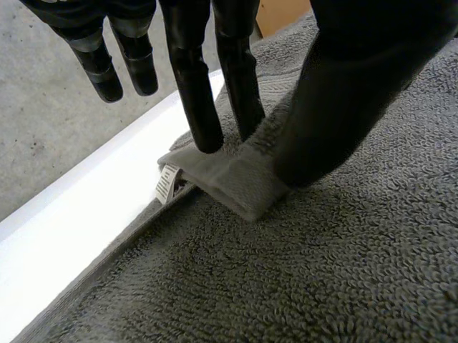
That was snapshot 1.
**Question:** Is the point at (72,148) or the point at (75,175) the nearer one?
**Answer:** point at (75,175)

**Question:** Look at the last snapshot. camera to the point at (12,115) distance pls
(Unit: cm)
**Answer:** 51.4

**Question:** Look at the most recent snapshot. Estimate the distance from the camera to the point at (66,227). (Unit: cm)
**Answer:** 31.0

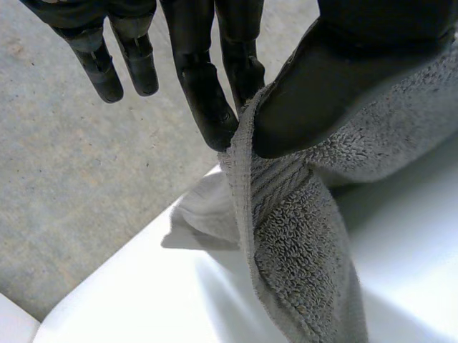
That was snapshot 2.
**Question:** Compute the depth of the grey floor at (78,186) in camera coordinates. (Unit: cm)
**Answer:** 55.9

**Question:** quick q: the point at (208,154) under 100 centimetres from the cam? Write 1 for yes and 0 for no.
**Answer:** 1

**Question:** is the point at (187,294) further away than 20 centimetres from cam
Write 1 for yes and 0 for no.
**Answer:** 1

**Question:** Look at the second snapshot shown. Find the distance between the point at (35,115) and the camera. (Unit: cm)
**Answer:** 52.2

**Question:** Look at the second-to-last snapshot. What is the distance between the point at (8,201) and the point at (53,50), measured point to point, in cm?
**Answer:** 31.7

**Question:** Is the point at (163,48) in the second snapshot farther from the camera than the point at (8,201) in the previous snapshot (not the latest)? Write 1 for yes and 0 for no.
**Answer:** 1

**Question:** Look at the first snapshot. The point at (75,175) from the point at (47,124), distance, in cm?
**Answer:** 14.4

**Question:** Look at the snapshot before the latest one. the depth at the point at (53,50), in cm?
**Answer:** 57.7

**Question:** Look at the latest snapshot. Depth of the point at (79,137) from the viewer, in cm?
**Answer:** 55.2

